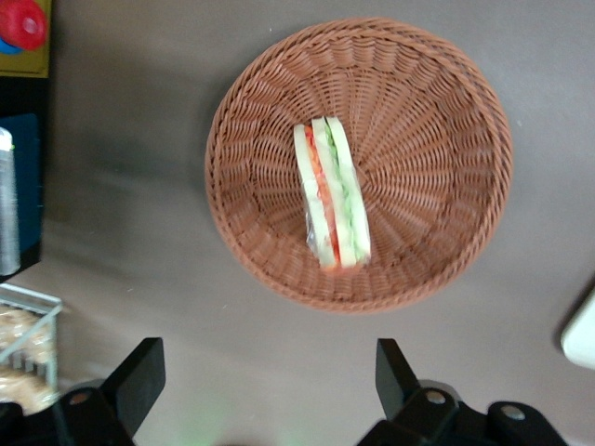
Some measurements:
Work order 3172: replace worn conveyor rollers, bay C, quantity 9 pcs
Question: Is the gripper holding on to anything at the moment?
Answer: No, nothing

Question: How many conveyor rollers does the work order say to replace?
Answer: 9 pcs

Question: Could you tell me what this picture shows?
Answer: A round woven basket with a sandwich in it sits on a grey surface, with black gripper fingers at the bottom and a few other items around the edges.

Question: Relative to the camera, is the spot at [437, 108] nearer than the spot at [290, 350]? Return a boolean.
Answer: true

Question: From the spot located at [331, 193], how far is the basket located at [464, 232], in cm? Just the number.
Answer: 15.4

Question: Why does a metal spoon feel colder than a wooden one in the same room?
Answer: Metal conducts heat away from your hand faster than wood does.

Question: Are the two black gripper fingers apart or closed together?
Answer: Apart

